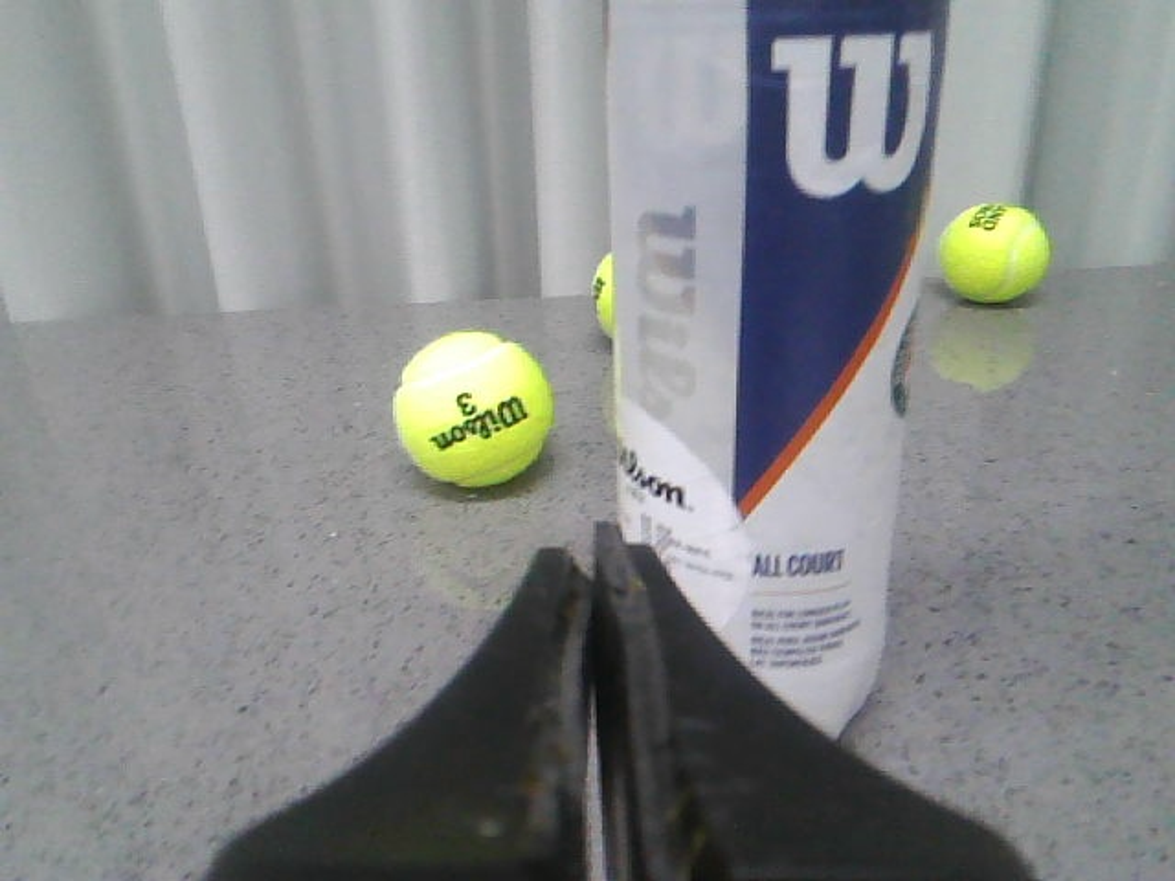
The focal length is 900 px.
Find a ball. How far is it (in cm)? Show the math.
Position in the image: (474, 402)
Edge pixels: (401, 385), (546, 433)
Span in pixels = sqrt((546 - 401)^2 + (433 - 385)^2) = 153 px
Real span ≈ 6.4 cm
Distance from the camera = focal length * real span / span in pixels = 900 * 6.4 / 153 = 37.6 cm
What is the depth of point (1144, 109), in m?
0.665
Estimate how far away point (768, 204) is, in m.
0.181
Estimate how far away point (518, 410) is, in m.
0.370
